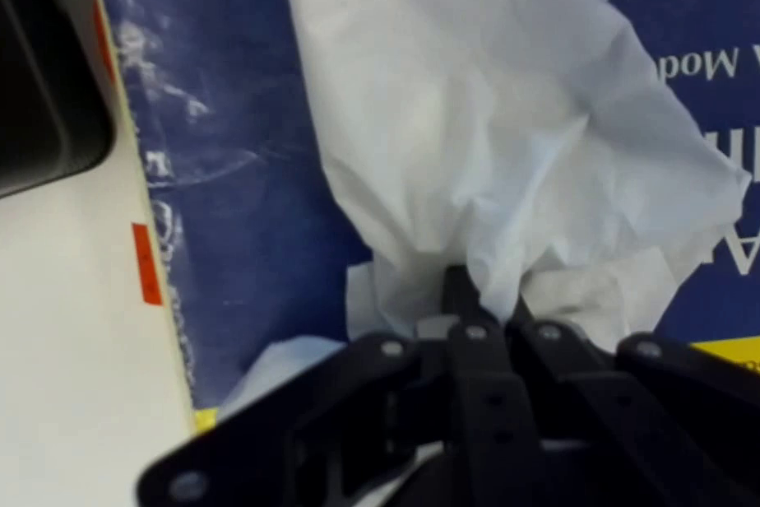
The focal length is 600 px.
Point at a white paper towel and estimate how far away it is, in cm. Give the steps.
Pixel: (520, 163)
Opposite edges: (319, 144), (707, 144)
Apparent size = 707 - 319 = 388 px
Physical size ~ 9.8 cm
Distance = focal length * physical size / apparent size = 600 * 9.8 / 388 = 15.2 cm
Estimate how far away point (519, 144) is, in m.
0.15
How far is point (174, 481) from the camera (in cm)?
8.6
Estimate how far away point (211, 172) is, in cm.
16.5
